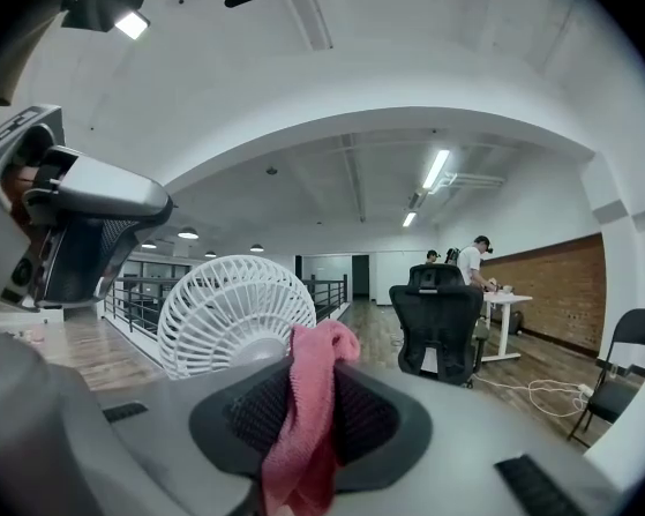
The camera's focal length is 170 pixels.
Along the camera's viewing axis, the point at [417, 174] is 343 centimetres out.
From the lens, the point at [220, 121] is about 142 centimetres away.
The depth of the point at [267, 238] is 550 centimetres.
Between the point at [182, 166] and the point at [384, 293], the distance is 543 centimetres.
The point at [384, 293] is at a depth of 509 centimetres.
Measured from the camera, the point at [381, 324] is 339 centimetres away.
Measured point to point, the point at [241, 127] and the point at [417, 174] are 361 centimetres apart.
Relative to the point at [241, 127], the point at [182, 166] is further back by 22 centimetres.
